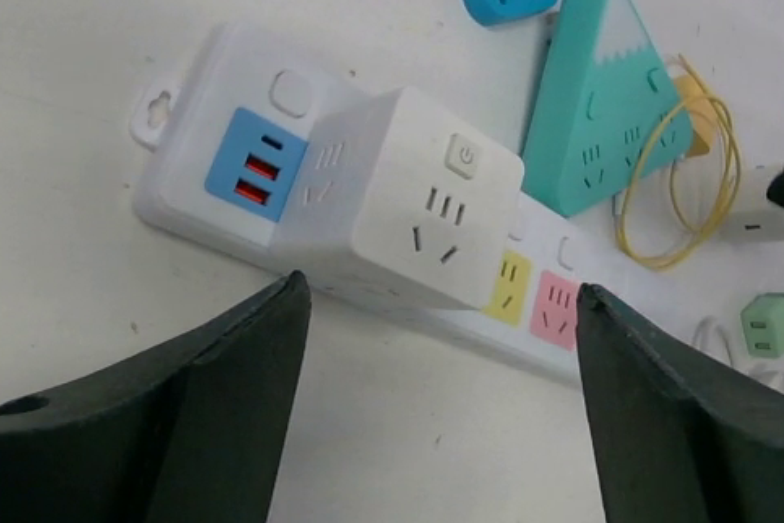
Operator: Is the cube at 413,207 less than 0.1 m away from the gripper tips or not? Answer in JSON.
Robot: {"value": true}
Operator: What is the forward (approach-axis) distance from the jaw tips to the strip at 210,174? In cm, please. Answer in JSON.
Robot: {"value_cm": 6.9}
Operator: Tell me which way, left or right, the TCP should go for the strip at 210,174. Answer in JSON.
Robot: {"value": "left"}
